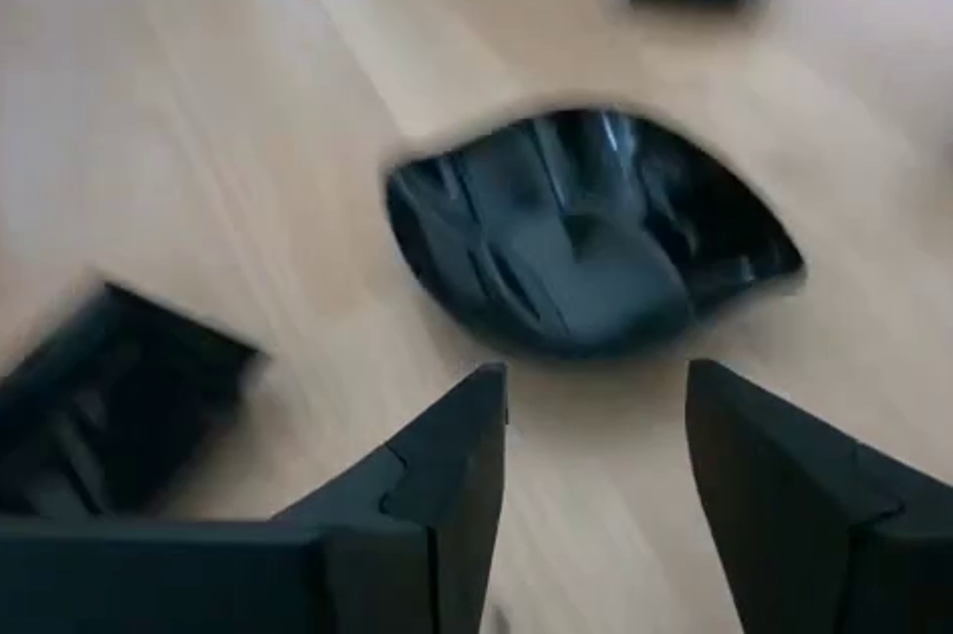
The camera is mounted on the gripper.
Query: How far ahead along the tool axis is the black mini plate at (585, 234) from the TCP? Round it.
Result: Approx. 6 cm.
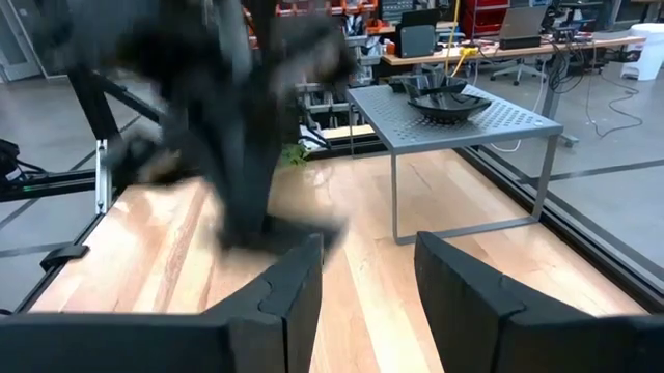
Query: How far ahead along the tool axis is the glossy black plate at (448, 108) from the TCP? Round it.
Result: Approx. 36 cm.
